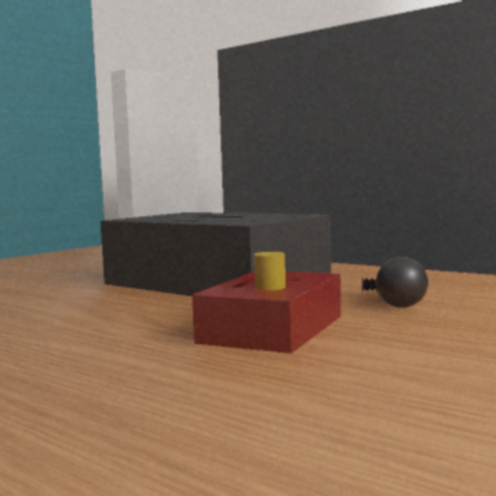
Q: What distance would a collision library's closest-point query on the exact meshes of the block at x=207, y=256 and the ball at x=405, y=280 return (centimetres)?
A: Around 9 centimetres
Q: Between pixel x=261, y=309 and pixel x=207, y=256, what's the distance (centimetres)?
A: Around 19 centimetres
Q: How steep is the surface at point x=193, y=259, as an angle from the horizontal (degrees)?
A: Around 90°
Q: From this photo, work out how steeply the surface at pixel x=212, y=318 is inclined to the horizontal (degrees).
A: Around 90°
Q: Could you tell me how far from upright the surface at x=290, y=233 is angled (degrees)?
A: Around 0°
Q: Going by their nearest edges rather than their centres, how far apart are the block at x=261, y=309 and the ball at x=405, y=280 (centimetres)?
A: Around 4 centimetres
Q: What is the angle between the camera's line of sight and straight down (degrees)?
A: Around 83°
